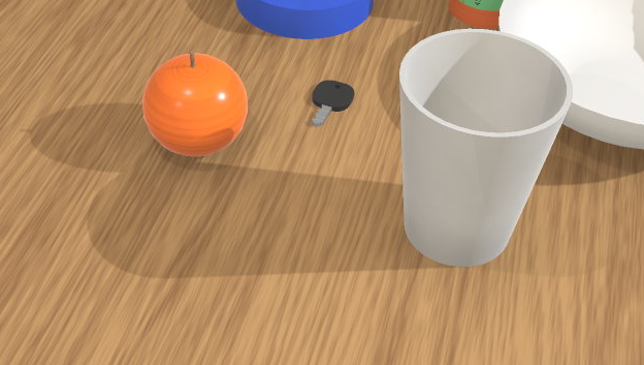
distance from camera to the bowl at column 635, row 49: 27.0 inches.
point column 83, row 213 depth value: 22.1 inches.
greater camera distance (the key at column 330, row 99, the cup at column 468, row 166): The key.
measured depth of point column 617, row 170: 23.8 inches.
